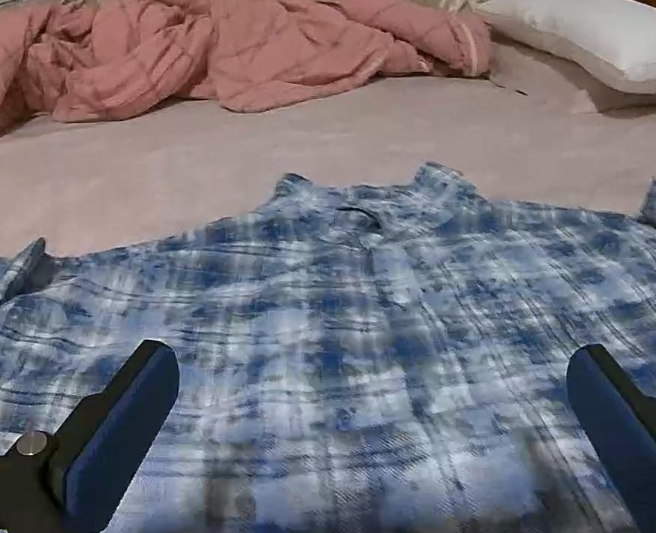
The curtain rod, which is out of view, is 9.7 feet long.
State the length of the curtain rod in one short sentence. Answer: The curtain rod is 9.7 feet long.
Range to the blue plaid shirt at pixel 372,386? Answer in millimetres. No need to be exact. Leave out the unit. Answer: 219
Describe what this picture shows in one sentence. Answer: A blue and white plaid shirt is spread out on a bed with a crumpled pink blanket and a pillow behind it, while two gripper fingers reach in from the sides.
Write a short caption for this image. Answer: Plaid shirt laid on a bed
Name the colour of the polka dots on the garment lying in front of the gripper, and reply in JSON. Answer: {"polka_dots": false, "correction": "The garment has a plaid pattern, not polka dots."}
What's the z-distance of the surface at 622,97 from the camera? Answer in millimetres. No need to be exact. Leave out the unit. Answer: 747
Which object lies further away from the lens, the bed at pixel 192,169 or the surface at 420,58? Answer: surface at 420,58
